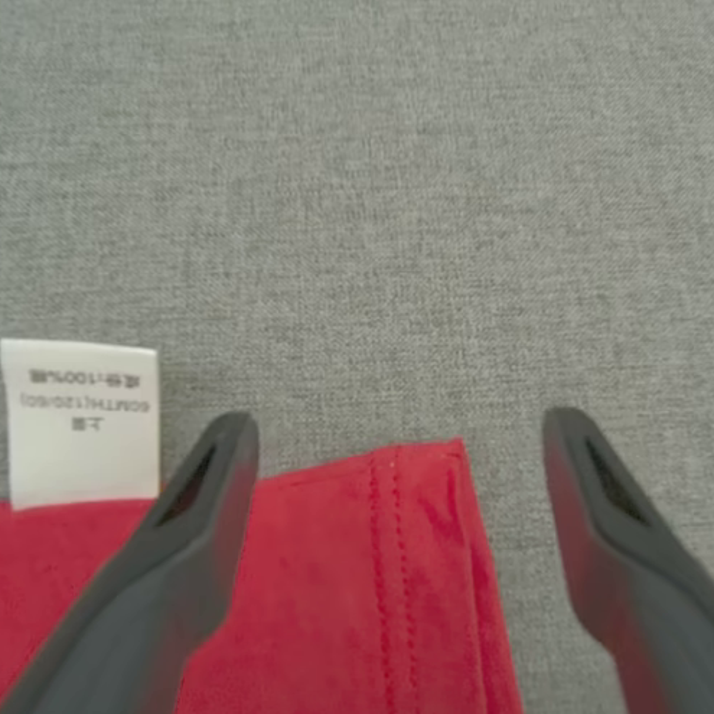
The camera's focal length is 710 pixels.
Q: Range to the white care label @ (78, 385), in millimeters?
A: 129
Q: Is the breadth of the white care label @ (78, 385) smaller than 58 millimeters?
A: yes
